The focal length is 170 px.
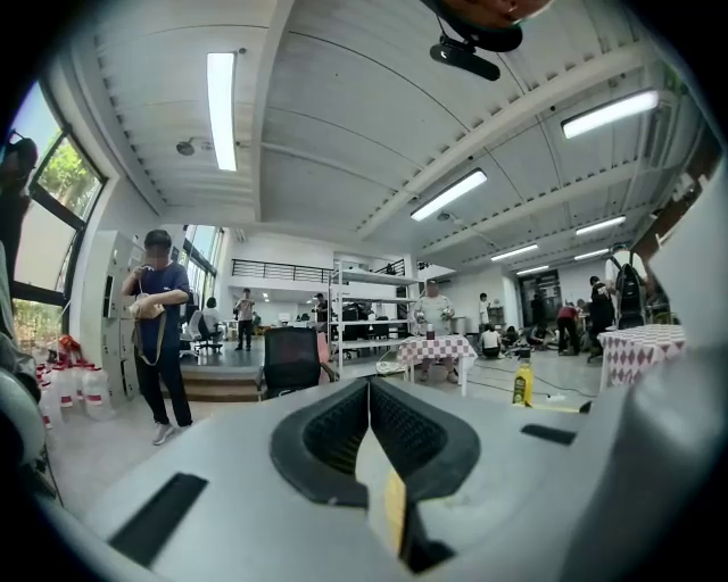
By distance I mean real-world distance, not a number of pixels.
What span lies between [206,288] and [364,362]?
5679 millimetres

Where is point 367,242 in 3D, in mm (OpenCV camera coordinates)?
(36, -1125, 3740)

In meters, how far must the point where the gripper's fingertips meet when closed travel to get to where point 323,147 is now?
2.229

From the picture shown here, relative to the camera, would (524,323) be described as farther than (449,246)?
Yes

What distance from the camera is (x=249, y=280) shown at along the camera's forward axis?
18.941 ft

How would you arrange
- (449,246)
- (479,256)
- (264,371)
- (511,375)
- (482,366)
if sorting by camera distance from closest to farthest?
(264,371)
(511,375)
(482,366)
(449,246)
(479,256)

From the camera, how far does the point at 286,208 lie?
99.84 inches

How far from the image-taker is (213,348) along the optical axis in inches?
116.54

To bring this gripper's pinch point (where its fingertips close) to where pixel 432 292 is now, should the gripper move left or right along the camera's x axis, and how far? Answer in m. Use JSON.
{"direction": "right", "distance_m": 1.079}

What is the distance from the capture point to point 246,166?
1601mm

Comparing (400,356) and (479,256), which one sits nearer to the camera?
(400,356)

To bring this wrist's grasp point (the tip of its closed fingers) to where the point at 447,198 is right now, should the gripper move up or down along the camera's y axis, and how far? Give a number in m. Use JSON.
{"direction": "up", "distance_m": 1.255}

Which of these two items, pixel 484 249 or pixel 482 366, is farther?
pixel 484 249

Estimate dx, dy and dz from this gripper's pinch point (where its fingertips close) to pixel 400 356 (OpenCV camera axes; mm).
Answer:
(445, 780, 2043)

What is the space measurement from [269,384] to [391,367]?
1.344 meters

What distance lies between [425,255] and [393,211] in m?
2.160

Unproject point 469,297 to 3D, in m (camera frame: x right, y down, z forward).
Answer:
(3.600, 0.150, 5.495)

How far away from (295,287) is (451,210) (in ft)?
18.450

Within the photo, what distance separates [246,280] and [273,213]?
4.384 metres

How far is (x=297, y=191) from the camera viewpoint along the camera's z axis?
7.187 ft

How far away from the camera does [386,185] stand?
6.942 ft

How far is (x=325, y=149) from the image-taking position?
155.4 centimetres

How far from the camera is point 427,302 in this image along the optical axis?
106.54 inches

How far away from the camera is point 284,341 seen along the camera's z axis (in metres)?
1.419

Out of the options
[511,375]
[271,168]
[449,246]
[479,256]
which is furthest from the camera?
[479,256]

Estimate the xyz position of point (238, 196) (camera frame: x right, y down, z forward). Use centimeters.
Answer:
(-197.5, -150.0, 207.9)

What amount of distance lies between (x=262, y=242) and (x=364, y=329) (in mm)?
5541
